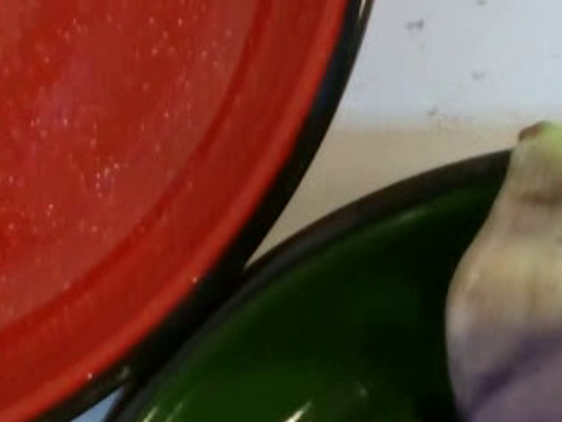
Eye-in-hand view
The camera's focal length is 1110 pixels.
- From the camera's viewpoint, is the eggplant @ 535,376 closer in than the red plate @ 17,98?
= Yes.
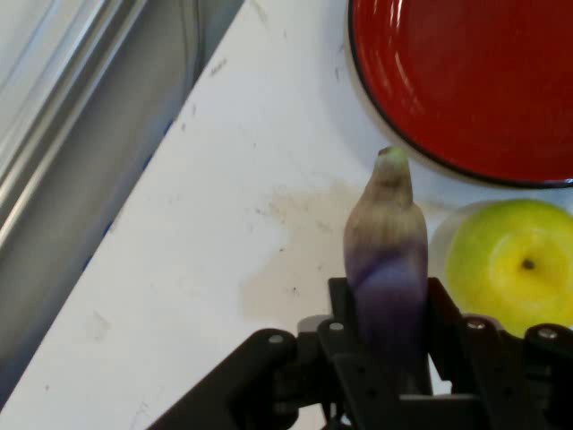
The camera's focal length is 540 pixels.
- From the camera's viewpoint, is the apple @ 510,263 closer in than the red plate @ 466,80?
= Yes.
